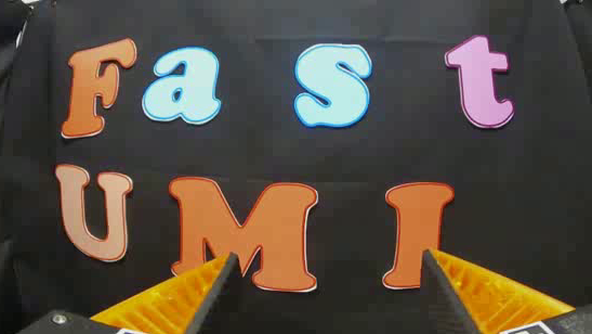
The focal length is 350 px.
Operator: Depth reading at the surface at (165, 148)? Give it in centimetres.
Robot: About 82.6 centimeters.
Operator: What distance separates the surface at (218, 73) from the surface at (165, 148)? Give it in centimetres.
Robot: About 24.8 centimeters.
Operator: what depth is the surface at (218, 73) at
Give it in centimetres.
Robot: About 83.1 centimeters.
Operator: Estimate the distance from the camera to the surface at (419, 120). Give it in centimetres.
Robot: About 75.5 centimeters.
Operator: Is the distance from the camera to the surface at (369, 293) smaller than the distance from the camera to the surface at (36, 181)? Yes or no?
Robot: Yes.
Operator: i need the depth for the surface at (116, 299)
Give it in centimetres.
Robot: About 82.4 centimeters.
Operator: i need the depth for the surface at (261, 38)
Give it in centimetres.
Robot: About 83.0 centimeters.
